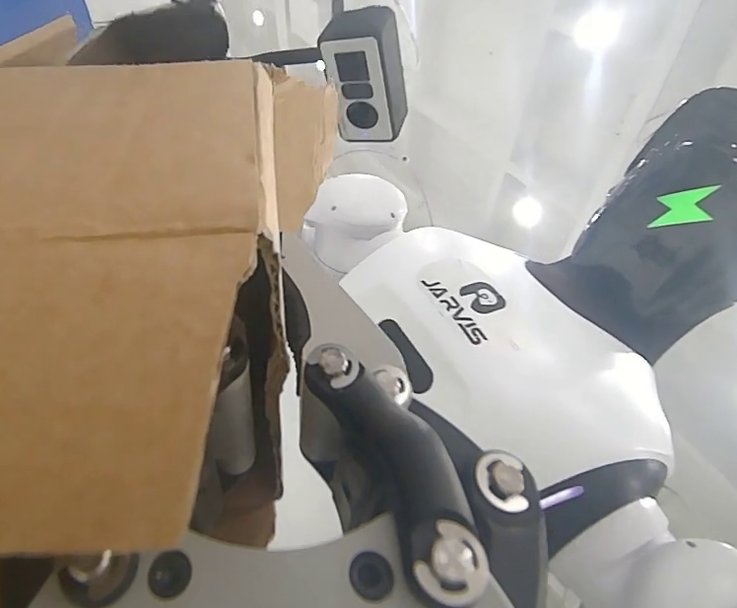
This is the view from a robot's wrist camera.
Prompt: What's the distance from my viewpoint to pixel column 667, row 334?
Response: About 49.0 centimeters

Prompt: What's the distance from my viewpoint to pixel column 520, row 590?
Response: About 7.1 centimeters

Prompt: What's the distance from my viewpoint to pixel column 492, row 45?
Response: About 439.8 centimeters

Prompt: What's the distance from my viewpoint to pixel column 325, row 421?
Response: About 9.1 centimeters

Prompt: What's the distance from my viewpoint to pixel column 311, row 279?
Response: About 11.2 centimeters

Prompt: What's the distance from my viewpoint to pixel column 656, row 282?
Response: About 47.1 centimeters

